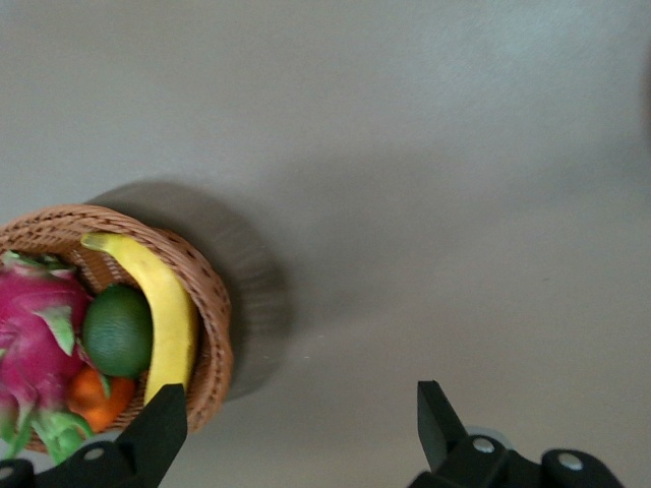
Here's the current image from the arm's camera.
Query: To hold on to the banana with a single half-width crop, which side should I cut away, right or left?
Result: right
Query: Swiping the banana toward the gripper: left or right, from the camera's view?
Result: right
